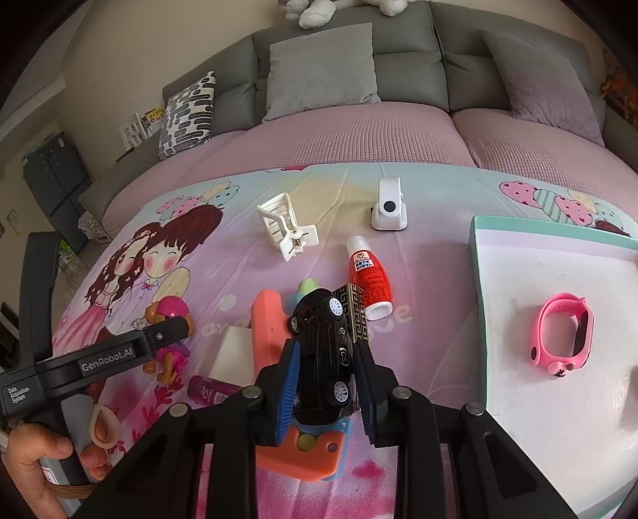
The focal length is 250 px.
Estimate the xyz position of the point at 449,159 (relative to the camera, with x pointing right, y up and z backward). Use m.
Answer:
(0.209, 0.203, -0.332)

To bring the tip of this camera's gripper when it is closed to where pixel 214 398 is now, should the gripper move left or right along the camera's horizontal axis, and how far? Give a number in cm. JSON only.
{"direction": "left", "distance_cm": 7.1}

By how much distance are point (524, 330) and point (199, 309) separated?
27.4 centimetres

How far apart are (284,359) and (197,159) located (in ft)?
2.864

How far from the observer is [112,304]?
266mm

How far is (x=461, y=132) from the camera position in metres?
0.481

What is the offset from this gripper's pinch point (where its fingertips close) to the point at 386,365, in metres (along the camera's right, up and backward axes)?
(0.038, -0.016, -0.016)

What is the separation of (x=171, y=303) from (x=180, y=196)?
0.354m

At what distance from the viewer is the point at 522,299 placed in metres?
0.137

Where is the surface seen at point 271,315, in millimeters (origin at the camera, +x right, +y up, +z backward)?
(-31, -20, -144)

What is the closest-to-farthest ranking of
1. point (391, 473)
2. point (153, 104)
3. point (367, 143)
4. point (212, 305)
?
1. point (391, 473)
2. point (212, 305)
3. point (367, 143)
4. point (153, 104)

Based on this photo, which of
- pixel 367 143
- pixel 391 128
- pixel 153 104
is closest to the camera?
pixel 367 143

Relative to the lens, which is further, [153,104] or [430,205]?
[153,104]

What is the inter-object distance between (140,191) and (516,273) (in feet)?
3.665

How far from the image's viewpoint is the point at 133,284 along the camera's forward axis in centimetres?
27.8

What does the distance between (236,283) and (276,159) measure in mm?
325

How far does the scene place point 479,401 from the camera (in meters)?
0.109

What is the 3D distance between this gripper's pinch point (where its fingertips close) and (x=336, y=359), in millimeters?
18

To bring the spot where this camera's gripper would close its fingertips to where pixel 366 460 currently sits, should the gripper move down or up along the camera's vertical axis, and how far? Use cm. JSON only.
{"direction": "down", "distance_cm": 6.3}

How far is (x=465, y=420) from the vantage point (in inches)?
2.40

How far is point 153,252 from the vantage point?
304 mm

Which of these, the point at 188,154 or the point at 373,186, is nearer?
the point at 373,186

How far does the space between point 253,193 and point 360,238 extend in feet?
0.675

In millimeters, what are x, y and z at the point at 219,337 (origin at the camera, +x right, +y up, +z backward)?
(-87, -47, -190)

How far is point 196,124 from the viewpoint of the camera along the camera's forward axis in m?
0.815

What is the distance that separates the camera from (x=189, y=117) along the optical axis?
0.789 m

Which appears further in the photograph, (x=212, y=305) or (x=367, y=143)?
(x=367, y=143)
